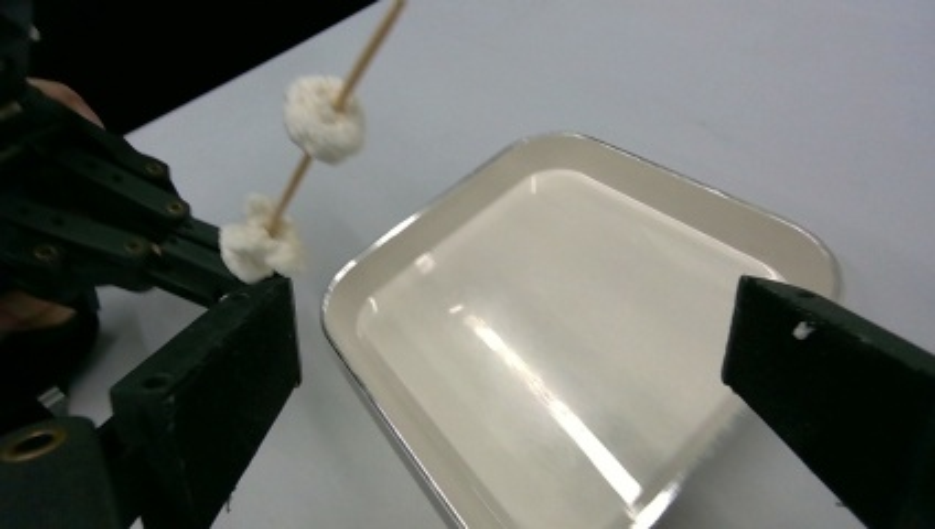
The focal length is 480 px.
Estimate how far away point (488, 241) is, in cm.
22.5
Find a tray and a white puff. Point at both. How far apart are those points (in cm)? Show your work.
Tray: at (528, 314), depth ~ 19.2 cm
White puff: at (259, 254), depth ~ 14.9 cm
Offset across the image ~ 9.2 cm
Depth offset = 19.2 - 14.9 = 4.3 cm
Total distance = sqrt(offset across the image**2 + depth offset**2) = sqrt(9.2**2 + 4.3**2) = 10.2 cm
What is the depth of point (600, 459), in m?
0.149
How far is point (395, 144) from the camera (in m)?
0.305
